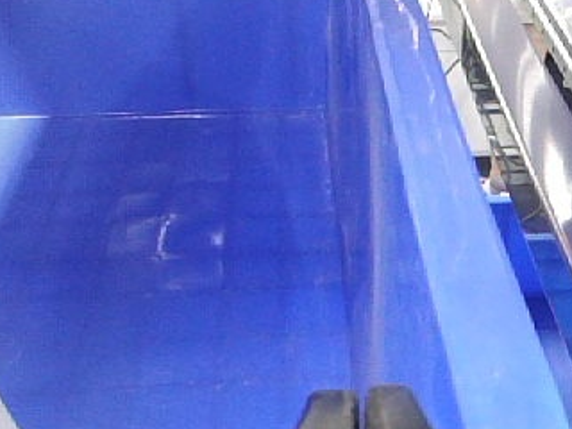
Camera distance of the spot at 535,140?
[A] 83.7 cm
[B] 27.8 cm
[C] 48.2 cm
[D] 145.3 cm
[C] 48.2 cm
Depth reading at the spot at 504,95?
[A] 98.9 cm
[B] 52.8 cm
[B] 52.8 cm
How far apart, point to point, are the spot at 279,378 and the spot at 378,104?
[A] 26.8 cm
[B] 16.1 cm
[B] 16.1 cm
Give me the depth of the spot at 378,104.
[A] 14.8 cm
[B] 26.2 cm
[B] 26.2 cm
